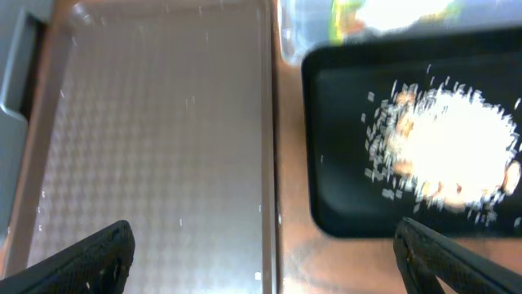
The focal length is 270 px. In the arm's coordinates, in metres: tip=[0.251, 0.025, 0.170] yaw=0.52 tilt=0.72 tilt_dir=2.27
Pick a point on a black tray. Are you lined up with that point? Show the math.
Black tray: at (351, 70)
Spot straight below the gripper: (288, 230)
Error right in the picture ≈ 0.075 m
Error up in the picture ≈ 0.169 m
Picture right, in the arm's axes = (cos(yaw), sin(yaw)) = (cos(0.52), sin(0.52)) = (0.868, 0.497)
Picture up, in the arm's axes = (-sin(yaw), cos(yaw)) = (-0.497, 0.868)
Move = error right × picture right + error up × picture up = 0.075 × (0.868, 0.497) + 0.169 × (-0.497, 0.868) = (-0.019, 0.184) m
Target = tip + move = (0.251, 0.025) + (-0.019, 0.184) = (0.232, 0.209) m
Length of the move = √((-0.019)² + 0.184²) = 0.185 m
Lined up (within 0.02 m)? 0.185 ≥ 0.02, so no
